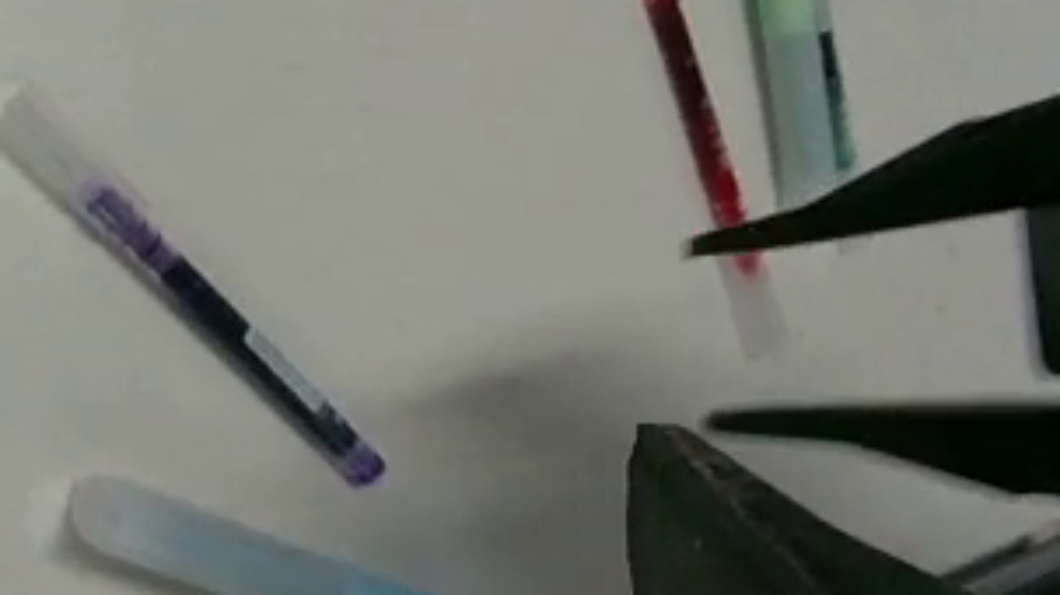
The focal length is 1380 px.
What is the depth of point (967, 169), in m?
0.266
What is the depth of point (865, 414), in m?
0.284
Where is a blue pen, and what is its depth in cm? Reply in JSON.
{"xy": [33, 141], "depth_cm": 33.0}
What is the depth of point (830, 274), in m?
0.523
